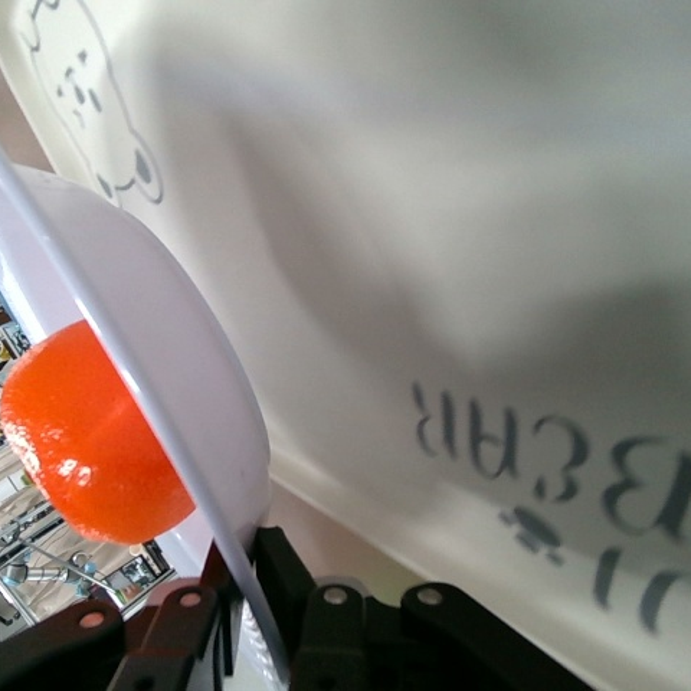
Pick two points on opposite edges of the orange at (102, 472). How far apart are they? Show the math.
True size ≈ 6.9 cm
Edges: (29, 350), (143, 540)
Size in pixels = √((143 − 29)² + (540 − 350)²) = 222 px
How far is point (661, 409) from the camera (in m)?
0.106
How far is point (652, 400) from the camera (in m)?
0.107
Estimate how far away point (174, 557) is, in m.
0.245
